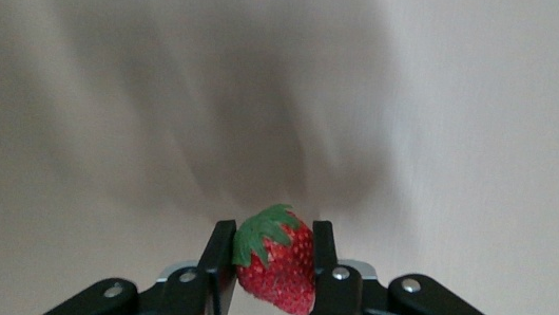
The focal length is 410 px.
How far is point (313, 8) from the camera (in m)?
0.16
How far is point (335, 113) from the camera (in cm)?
16.6
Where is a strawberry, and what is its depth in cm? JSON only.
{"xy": [272, 258], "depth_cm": 13.2}
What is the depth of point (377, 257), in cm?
17.2
